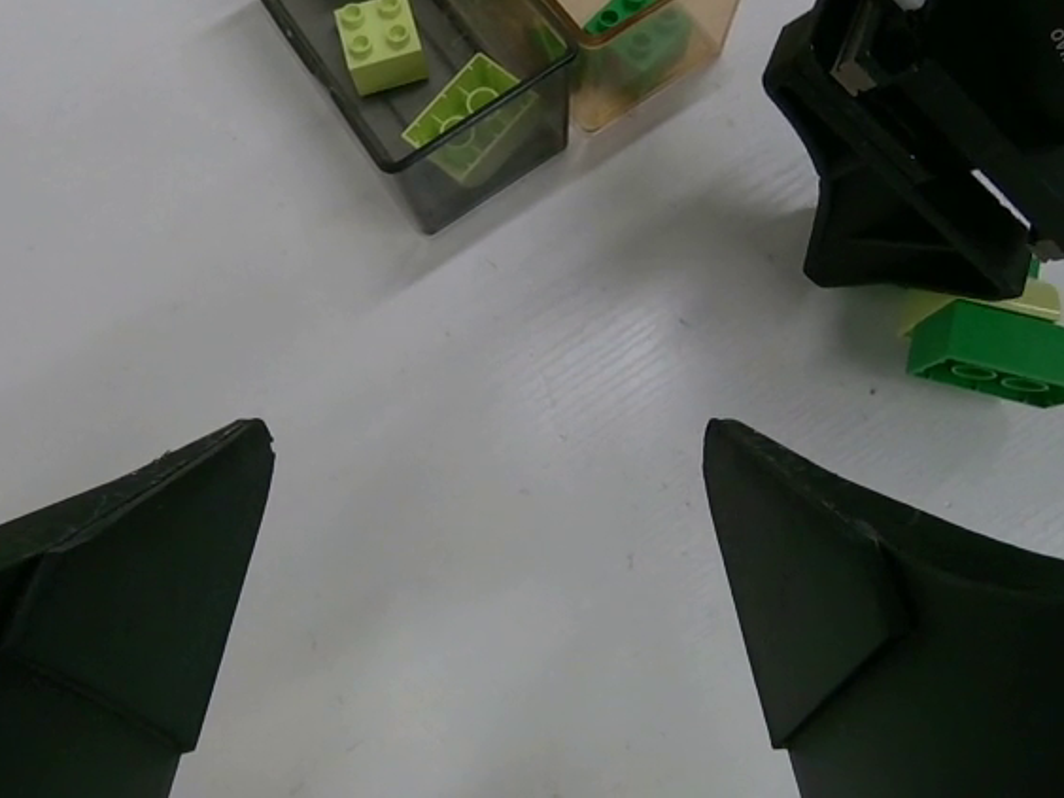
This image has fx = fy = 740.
Suppose the dark green plastic lego brick at x=993, y=352 got nudged directly away from the pale green brick at x=380, y=40. Would it move to the left or right in the image?
Answer: right
If y counts upward from the bottom of the image, does max(y of the dark green plastic lego brick at x=993, y=352, y of the pale green brick at x=380, y=40) equal the y of the dark green plastic lego brick at x=993, y=352?
Answer: no
Sliding a ruler held flat across the picture from its bottom edge upward, which of the dark green plastic lego brick at x=993, y=352 or the pale green brick at x=380, y=40 does the ruler reach first?
Answer: the dark green plastic lego brick
